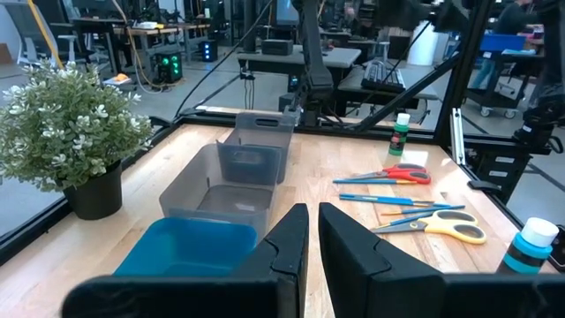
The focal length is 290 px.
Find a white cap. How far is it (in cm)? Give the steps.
Position in the image: (540, 230)
Endpoints: (533, 244), (545, 220)
Apparent size = √((545 − 533)² + (244 − 220)²) = 27 px
Physical size ≈ 3.1 cm
Depth = focal length × physical size ÷ apparent size = 290 × 3.1 ÷ 27 = 33.3 cm
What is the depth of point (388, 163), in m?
0.66
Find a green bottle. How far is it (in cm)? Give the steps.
Position in the image: (403, 119)
Endpoints: (394, 155), (405, 113)
Apparent size = √((405 − 394)² + (155 − 113)²) = 43 px
Physical size ≈ 10.3 cm
Depth = focal length × physical size ÷ apparent size = 290 × 10.3 ÷ 43 = 69.5 cm
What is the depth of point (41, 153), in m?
0.33
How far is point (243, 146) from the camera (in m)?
0.51
